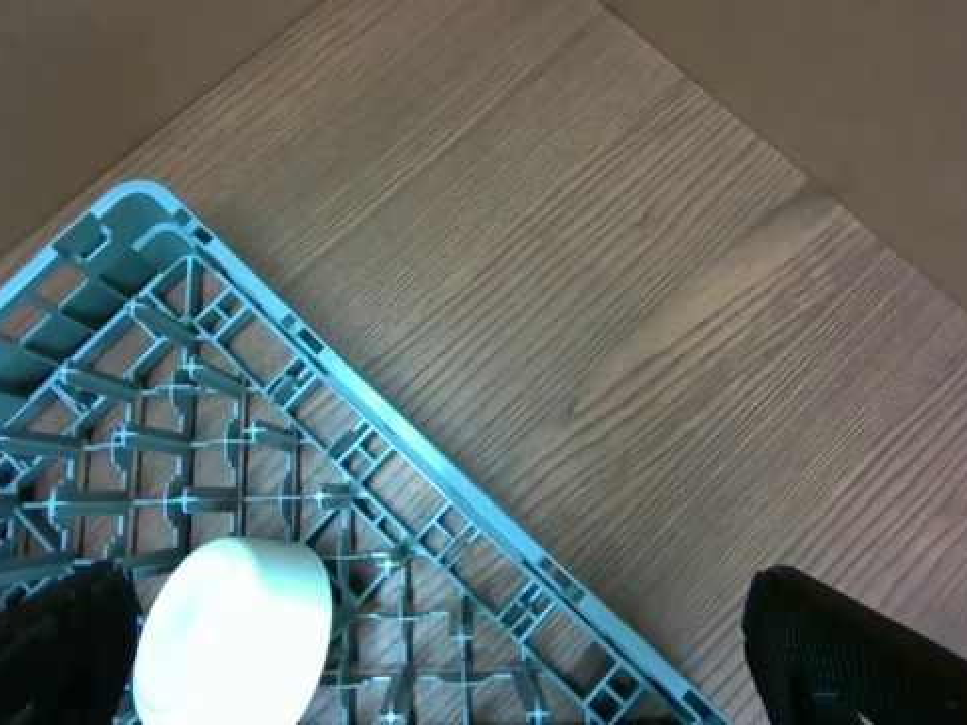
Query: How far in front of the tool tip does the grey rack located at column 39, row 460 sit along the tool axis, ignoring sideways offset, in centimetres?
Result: Looks like 29.9 centimetres.
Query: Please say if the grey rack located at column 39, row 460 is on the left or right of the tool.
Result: Should be left.
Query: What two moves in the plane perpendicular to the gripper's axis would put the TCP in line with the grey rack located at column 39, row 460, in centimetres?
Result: Move 27.4 centimetres left and 17.4 centimetres down.
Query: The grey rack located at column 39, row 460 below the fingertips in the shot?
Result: No.
